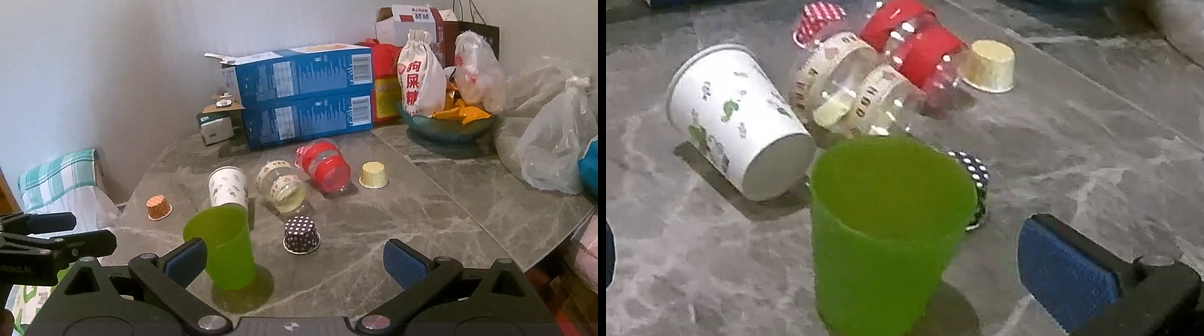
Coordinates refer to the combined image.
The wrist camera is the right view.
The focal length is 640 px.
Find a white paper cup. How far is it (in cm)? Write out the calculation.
Position in the image: (738, 119)
Edge pixels: (706, 158), (777, 88)
Size in the image = sqrt((777 - 706)^2 + (158 - 88)^2) = 100 px
Physical size: about 5.8 cm
Depth = focal length * physical size / size in the image = 640 * 5.8 / 100 = 37.1 cm
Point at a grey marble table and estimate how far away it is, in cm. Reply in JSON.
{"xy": [645, 290], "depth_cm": 30.2}
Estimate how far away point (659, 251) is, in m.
0.33
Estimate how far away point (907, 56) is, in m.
0.46
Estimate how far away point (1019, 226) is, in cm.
36.9
